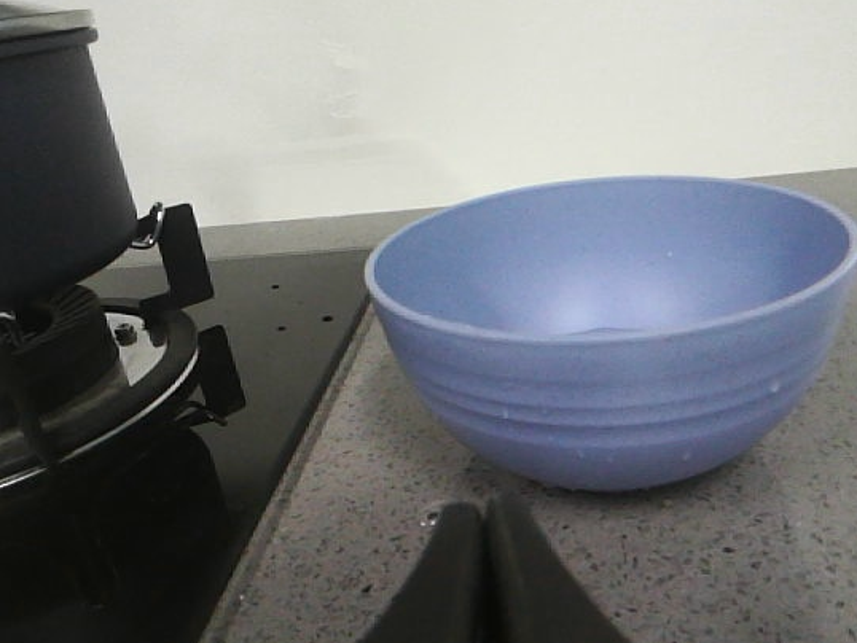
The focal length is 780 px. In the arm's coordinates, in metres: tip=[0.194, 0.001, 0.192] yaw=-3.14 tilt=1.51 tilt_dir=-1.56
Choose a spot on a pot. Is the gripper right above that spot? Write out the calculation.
Pot: at (35, 153)
Going straight down, the gripper lands: below the picture
Error right in the picture ≈ -0.146 m
Error up in the picture ≈ 0.179 m
Picture right, in the arm's axes = (cos(yaw), sin(yaw)) = (cos(-3.14), sin(-3.14)) = (-1.000, -0.002)
Picture up, in the arm's axes = (-sin(yaw), cos(yaw)) = (0.002, -1.000)
Move = error right · picture right + error up · picture up = -0.146 · (-1.000, -0.002) + 0.179 · (0.002, -1.000) = (0.146, -0.179) m
Goal = tip + move = (0.194, 0.001) + (0.146, -0.179) = (0.340, -0.178) m
Length of the move = √(0.146² + (-0.179)²) = 0.231 m
Lined up (within 0.02 m)? 0.231 ≥ 0.02, so no
